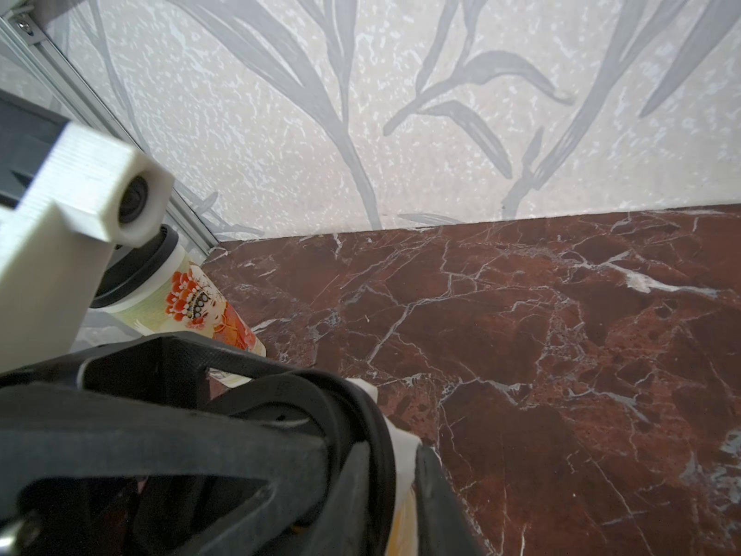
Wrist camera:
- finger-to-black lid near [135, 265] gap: 0.27 m
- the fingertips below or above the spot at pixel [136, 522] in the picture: above
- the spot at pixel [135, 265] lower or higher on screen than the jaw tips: higher
